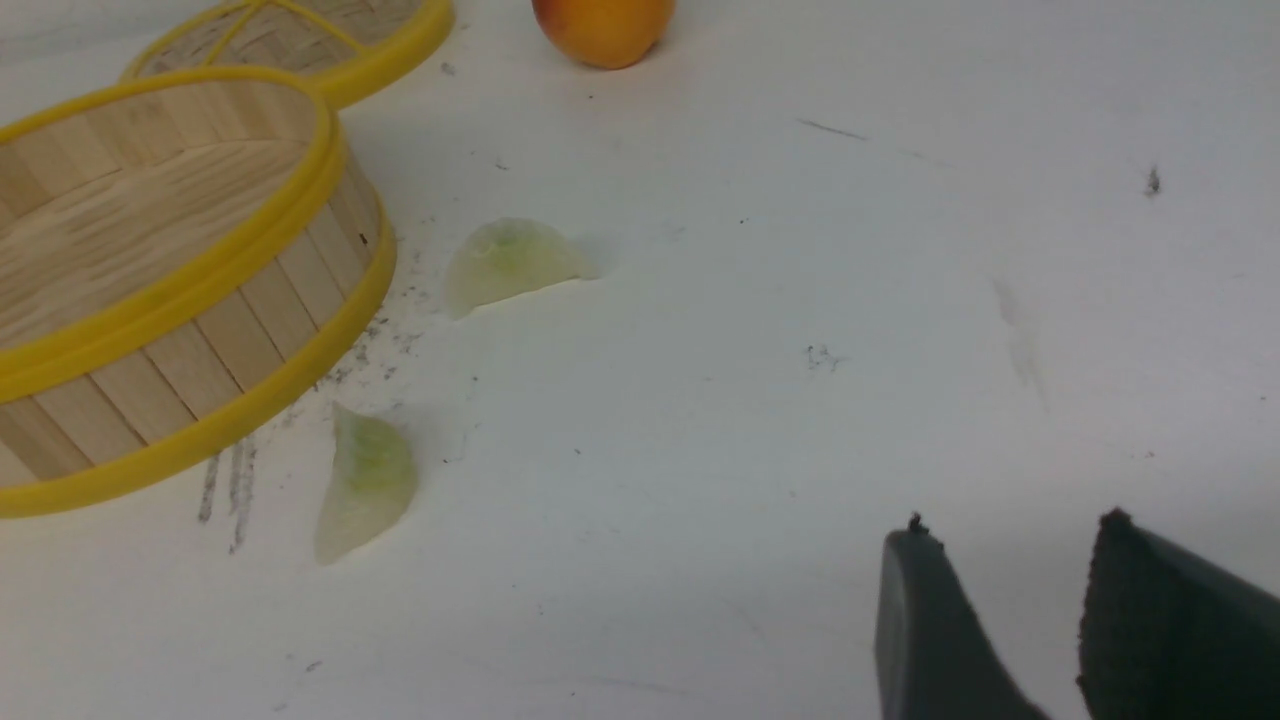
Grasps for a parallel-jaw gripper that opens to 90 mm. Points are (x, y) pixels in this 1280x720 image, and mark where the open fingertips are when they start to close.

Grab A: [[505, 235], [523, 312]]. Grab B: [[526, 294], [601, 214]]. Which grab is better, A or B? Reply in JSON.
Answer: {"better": "A", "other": "slips"}

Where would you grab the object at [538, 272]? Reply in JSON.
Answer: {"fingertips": [[492, 321], [558, 222]]}

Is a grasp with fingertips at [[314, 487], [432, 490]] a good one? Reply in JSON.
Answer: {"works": true}

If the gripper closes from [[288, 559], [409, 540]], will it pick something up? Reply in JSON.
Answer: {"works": false, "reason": "misses"}

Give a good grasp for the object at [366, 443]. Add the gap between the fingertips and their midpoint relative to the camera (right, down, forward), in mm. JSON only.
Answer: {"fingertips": [[310, 480], [442, 457]], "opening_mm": 47, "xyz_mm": [-97, 32, 312]}

